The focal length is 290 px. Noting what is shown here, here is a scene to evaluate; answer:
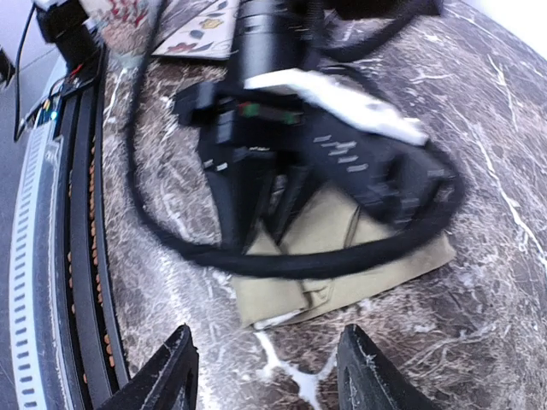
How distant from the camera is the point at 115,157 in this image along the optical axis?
268mm

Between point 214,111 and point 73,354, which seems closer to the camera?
point 214,111

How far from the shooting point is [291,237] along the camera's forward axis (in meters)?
0.19

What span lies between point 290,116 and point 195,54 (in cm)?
25.7

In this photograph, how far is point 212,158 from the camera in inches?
6.26

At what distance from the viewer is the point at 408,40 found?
1.076ft

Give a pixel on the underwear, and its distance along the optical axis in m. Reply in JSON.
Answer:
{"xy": [372, 283], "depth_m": 0.178}

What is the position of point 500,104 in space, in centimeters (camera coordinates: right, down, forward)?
(27.7, -11.9, 25.4)

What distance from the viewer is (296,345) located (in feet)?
0.55

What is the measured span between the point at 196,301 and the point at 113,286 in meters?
0.07

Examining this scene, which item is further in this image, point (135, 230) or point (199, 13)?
point (199, 13)

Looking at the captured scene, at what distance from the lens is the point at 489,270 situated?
0.17 meters

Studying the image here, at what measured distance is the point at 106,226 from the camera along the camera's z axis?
0.23 m

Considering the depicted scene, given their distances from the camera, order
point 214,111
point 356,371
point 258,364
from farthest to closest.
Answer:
1. point 258,364
2. point 214,111
3. point 356,371

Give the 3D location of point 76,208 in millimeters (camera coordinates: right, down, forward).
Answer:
(-182, 3, 241)

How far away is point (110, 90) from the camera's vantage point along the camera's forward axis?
1.105ft

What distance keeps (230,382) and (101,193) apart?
0.20 m

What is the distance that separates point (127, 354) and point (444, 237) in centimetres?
24.5
